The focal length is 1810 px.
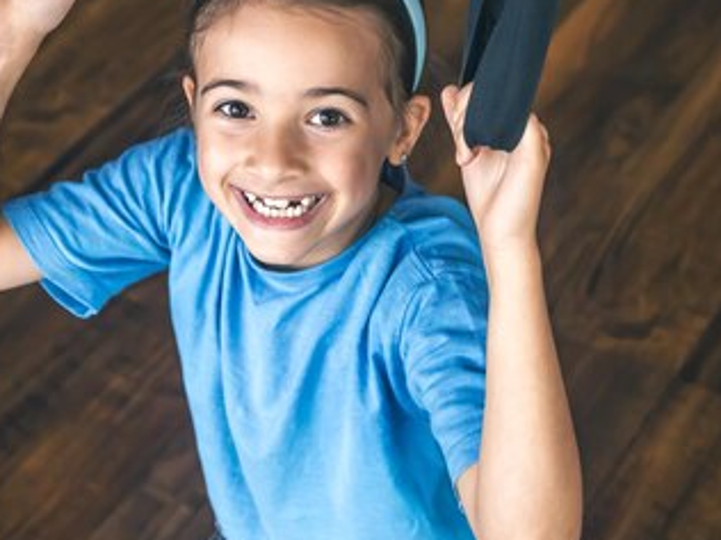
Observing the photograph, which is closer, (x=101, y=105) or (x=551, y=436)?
(x=551, y=436)

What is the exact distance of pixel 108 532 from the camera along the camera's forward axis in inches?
69.2

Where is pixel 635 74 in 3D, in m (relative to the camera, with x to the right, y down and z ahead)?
(0.36, -0.26, 2.42)

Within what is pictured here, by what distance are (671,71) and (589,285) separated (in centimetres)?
49

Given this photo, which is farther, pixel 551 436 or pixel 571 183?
pixel 571 183

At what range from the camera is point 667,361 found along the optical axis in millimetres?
1982

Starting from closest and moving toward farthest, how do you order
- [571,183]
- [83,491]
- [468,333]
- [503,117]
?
[503,117] → [468,333] → [83,491] → [571,183]

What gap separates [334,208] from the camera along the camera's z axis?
122 cm

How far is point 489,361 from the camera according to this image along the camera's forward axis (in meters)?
1.09

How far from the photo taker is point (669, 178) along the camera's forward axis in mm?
2238

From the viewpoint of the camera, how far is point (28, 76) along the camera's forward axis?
232cm

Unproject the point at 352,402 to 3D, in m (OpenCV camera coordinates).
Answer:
(-0.01, 0.09, 1.27)

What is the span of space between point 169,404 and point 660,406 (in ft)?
1.69

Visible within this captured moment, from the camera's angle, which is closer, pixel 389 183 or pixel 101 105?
pixel 389 183

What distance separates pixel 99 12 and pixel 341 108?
133 centimetres

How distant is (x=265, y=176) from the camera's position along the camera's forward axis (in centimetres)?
120

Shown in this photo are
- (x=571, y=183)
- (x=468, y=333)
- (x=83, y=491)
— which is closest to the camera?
(x=468, y=333)

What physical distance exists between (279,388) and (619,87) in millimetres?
1207

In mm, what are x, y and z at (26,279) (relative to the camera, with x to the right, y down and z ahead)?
(-261, 7, 1404)

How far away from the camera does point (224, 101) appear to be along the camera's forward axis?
1.22 meters

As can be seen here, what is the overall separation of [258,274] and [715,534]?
2.29ft

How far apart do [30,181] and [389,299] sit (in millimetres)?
1011

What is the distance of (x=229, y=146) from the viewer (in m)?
1.22
